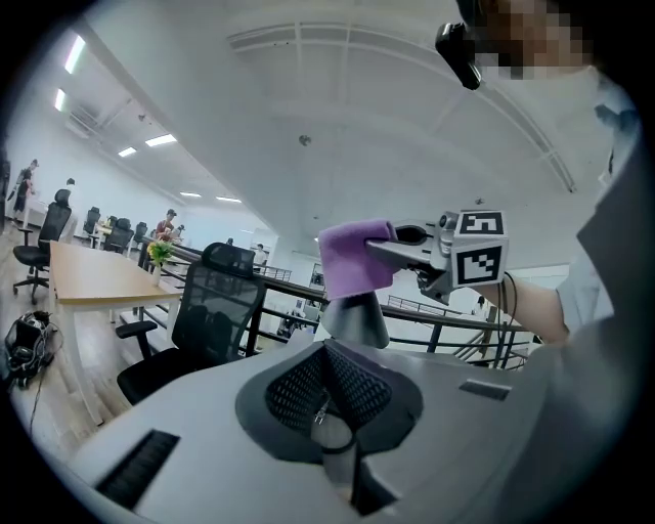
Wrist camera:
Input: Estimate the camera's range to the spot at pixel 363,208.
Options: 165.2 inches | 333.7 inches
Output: 165.2 inches
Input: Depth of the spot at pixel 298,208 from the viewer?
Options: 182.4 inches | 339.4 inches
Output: 182.4 inches
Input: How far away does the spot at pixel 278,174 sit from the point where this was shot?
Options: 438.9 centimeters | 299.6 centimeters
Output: 299.6 centimeters
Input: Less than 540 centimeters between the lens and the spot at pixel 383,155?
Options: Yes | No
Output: Yes
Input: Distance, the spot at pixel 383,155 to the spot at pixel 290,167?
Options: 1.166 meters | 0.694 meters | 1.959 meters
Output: 1.959 meters
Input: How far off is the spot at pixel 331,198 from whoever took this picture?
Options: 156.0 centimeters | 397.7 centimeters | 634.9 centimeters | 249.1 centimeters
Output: 397.7 centimeters
